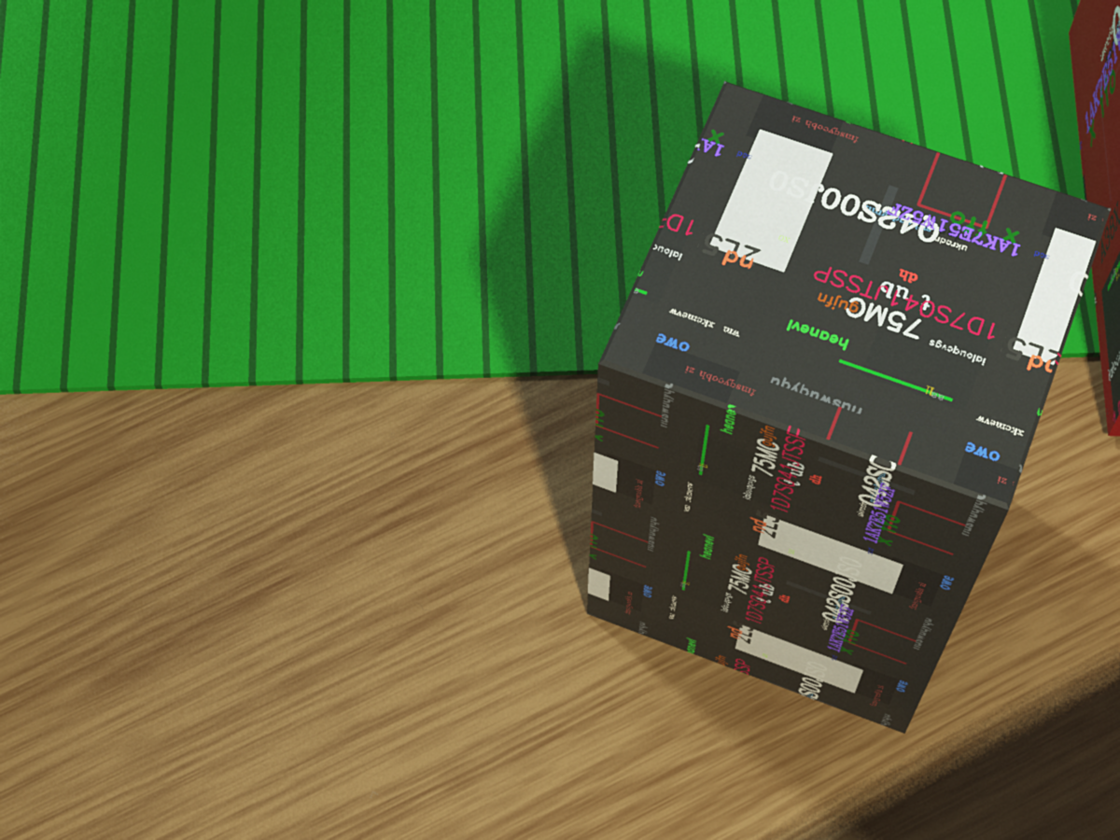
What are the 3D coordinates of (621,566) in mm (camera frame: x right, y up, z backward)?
(14, -32, -481)

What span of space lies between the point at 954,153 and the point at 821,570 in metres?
0.172

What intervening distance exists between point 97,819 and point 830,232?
216 mm

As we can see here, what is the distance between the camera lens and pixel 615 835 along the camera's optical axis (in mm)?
491

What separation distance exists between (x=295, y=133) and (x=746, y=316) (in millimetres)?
206

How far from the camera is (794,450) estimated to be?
0.401m

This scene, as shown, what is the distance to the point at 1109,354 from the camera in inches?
21.03

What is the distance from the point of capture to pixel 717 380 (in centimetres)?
39.9

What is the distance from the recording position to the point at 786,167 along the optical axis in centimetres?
42.0

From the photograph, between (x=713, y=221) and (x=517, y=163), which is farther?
(x=517, y=163)

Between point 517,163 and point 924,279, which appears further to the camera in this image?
point 517,163

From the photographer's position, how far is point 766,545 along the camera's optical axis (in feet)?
1.449

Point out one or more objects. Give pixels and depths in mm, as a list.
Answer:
- box (826,399): 397 mm

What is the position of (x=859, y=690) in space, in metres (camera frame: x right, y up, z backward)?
(0.067, -0.061, -0.489)

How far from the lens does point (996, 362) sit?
1.316 ft

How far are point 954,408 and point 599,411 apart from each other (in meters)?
0.068

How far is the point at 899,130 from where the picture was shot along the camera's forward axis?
0.574 metres
